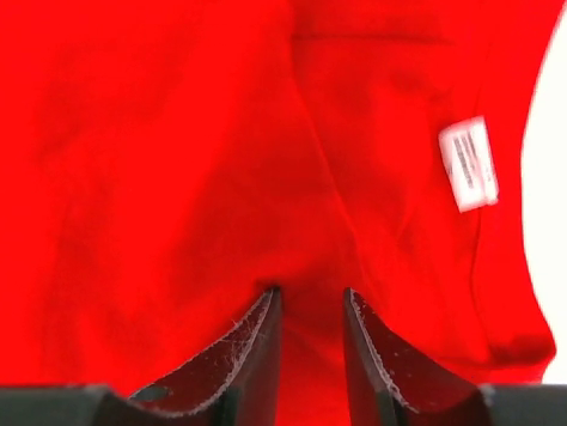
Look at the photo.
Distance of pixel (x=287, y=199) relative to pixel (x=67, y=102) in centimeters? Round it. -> 7 cm
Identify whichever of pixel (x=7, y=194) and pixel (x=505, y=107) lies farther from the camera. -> Pixel (x=505, y=107)
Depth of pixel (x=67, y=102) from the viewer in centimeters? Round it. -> 14 cm
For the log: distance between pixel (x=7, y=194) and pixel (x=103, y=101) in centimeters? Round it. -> 4 cm
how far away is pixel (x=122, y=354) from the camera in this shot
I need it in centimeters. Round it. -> 14 cm
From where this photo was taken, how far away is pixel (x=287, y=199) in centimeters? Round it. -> 15 cm
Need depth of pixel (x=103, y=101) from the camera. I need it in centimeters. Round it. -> 14 cm
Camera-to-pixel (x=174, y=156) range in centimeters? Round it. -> 14 cm
